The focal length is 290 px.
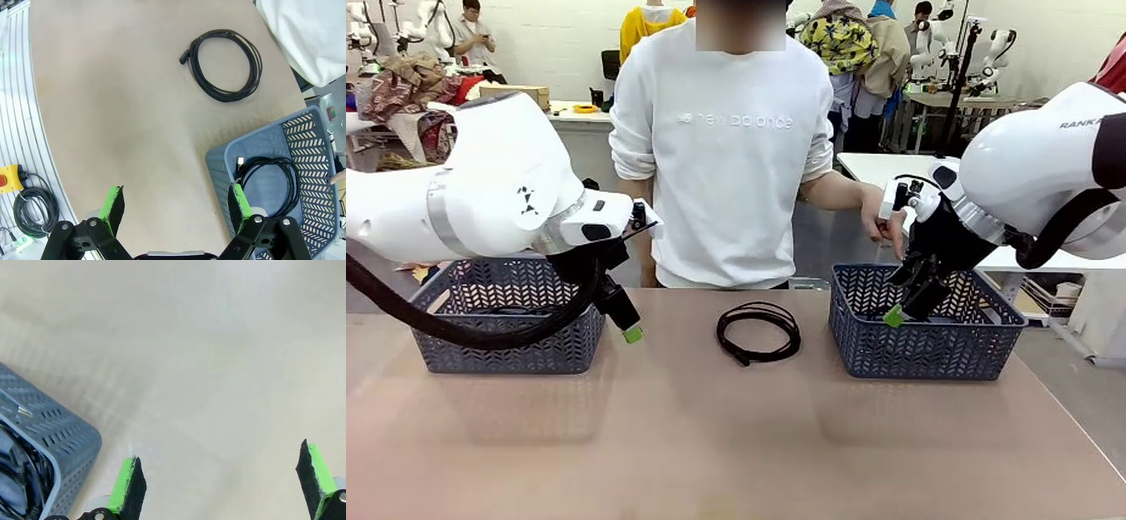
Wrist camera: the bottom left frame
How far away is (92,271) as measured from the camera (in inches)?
12.65

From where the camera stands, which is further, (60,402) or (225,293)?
(60,402)

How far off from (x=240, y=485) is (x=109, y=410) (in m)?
0.179

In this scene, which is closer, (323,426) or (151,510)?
(323,426)

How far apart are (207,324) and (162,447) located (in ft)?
0.488

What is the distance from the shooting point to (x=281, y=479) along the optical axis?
31.5cm

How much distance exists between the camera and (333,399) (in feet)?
0.988

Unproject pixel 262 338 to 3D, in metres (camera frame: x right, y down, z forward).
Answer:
(0.101, -0.057, 0.305)

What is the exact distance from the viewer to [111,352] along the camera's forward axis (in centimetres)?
32.6

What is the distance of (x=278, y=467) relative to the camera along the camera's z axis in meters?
0.314

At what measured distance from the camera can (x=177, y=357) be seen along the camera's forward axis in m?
0.318

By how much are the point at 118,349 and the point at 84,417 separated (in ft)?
0.303

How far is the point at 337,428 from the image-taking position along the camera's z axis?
0.994 ft

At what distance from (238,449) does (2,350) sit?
1.094 feet

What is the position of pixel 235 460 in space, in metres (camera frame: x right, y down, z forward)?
(0.072, 0.081, 0.319)

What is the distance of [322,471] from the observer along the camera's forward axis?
0.108 metres

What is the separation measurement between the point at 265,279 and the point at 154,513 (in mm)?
309

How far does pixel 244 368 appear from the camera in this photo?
12.22 inches

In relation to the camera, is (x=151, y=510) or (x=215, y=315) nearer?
(x=215, y=315)

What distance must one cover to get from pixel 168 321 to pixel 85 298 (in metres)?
0.107

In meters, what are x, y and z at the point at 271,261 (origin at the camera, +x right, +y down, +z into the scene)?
(0.117, -0.148, 0.297)
